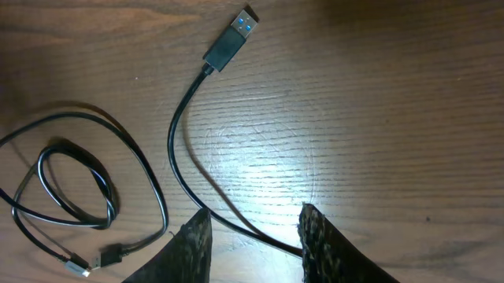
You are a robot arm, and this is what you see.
How far is the USB plug @ [231, 39] from where the fingertips are?
Something like 122 millimeters.
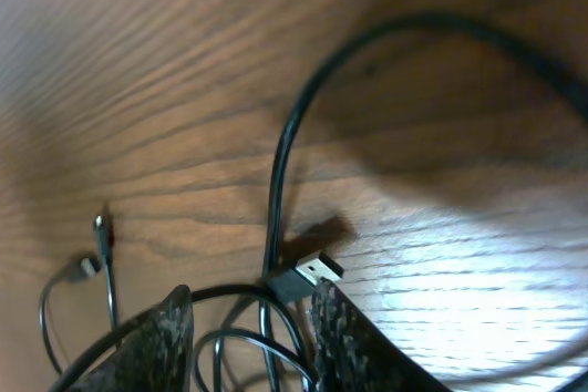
How far is the plug @ [290, 281] from where the fingertips are?
Something like 43 millimeters.
